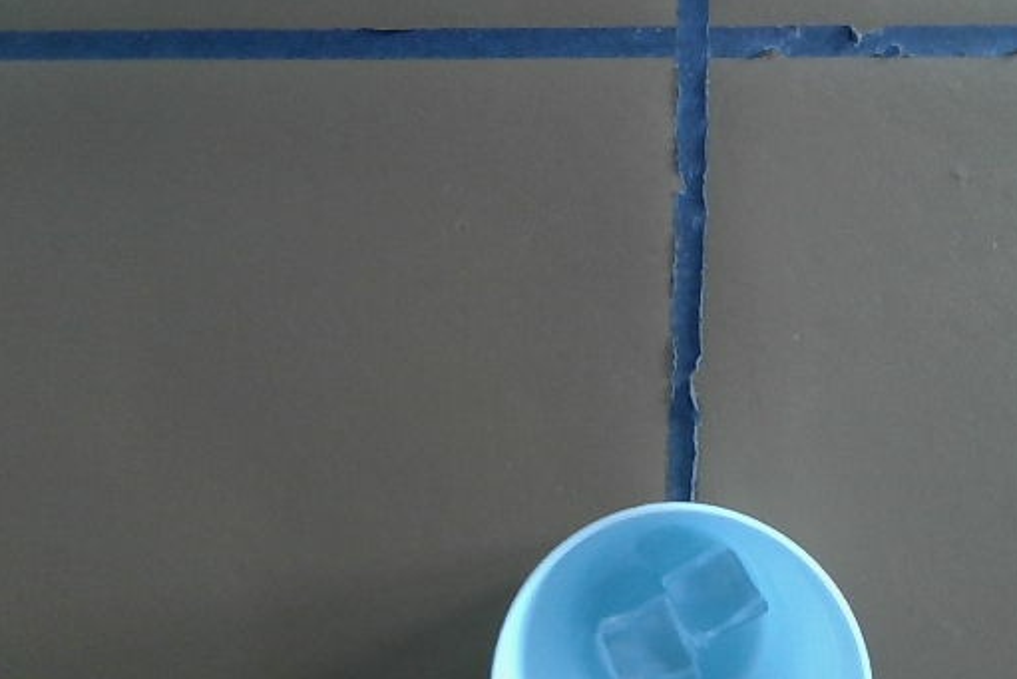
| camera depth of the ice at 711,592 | 10 in. |
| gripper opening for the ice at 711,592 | 1 in. |
